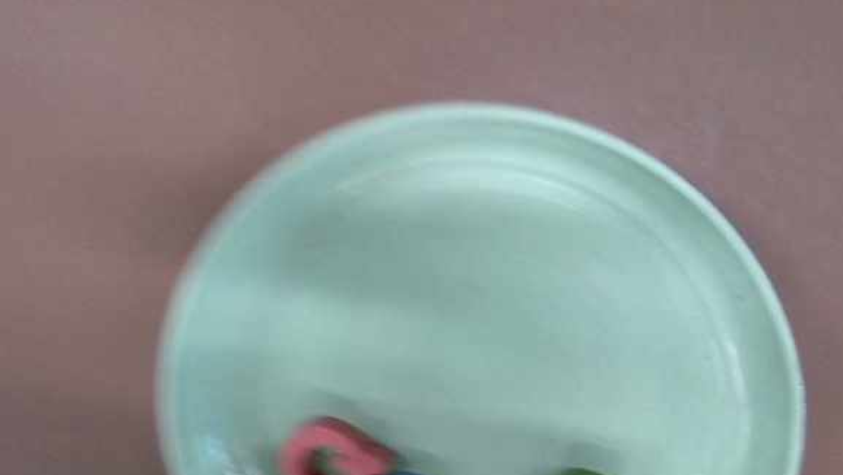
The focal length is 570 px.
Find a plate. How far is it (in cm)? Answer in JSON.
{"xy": [482, 263], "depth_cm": 18.2}
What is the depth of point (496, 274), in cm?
18.3
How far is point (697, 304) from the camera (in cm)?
17.4
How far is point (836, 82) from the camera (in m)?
0.163
